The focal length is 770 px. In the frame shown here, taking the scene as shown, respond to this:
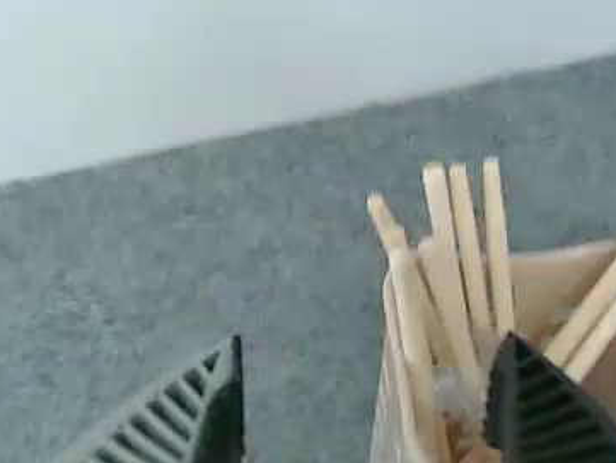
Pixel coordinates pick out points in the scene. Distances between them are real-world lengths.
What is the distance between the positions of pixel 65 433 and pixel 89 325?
5.6cm

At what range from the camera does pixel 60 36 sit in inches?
14.76

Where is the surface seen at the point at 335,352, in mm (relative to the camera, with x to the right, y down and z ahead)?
(13, 59, 377)

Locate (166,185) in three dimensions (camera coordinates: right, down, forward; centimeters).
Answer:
(-8.1, -2.6, 44.0)

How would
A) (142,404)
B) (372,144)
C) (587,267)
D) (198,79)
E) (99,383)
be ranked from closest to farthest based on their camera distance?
(142,404) < (587,267) < (99,383) < (198,79) < (372,144)

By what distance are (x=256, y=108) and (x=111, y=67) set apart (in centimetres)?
9.1

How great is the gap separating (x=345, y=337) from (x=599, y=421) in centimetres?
28.3

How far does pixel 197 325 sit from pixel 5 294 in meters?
0.10

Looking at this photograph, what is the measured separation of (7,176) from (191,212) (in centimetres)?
10.6

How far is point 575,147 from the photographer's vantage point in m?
0.46

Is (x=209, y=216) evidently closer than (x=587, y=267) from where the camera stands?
No

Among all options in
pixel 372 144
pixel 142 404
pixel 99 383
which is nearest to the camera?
pixel 142 404

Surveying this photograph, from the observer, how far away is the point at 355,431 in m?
0.35

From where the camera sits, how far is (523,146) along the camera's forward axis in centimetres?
46.3

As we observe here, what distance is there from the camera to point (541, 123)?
18.65 inches

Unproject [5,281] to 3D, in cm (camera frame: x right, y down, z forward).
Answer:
(-15.6, 2.6, 39.9)

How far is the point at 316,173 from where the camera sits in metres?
0.45

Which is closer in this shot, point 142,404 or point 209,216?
point 142,404

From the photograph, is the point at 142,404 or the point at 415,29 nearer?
the point at 142,404

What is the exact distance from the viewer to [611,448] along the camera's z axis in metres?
0.10

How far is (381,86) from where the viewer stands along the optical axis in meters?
0.47

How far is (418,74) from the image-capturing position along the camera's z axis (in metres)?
0.47

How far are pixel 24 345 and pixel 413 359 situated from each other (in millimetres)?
243
